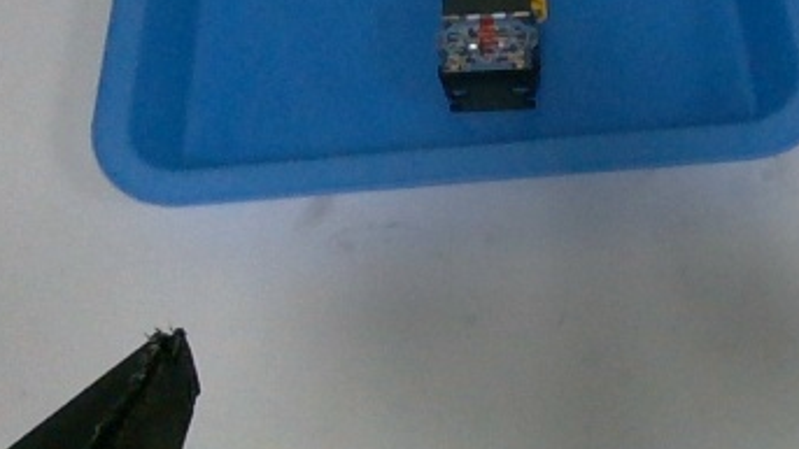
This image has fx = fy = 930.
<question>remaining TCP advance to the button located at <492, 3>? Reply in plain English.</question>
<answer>The forward distance from the fingertips along the gripper's axis to the button located at <492, 3> is 24.1 centimetres.</answer>
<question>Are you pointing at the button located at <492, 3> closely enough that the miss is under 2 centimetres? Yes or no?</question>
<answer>No</answer>
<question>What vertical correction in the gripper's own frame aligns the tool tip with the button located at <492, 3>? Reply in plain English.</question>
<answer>For the arm to point straight at the button located at <492, 3>, its up/down shift in the tool frame is 5.4 centimetres down.</answer>
